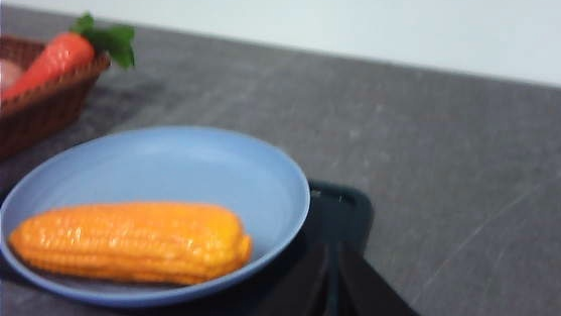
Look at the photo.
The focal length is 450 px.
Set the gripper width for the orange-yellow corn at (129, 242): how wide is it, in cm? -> 4.5 centimetres
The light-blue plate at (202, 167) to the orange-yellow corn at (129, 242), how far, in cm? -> 14.7 centimetres
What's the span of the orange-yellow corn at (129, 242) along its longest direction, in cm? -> 13.7 centimetres
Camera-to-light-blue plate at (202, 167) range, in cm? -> 39.6 centimetres
